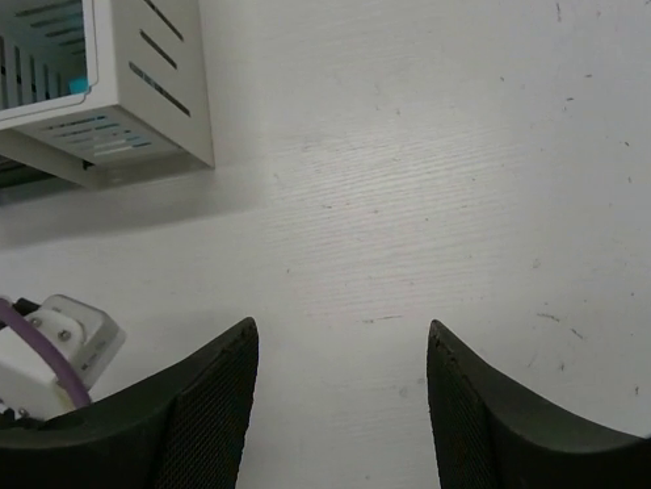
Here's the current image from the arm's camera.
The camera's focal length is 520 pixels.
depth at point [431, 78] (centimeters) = 40.1
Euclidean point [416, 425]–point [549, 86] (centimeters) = 27.0
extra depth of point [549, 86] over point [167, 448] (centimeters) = 29.8
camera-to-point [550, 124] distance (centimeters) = 37.4
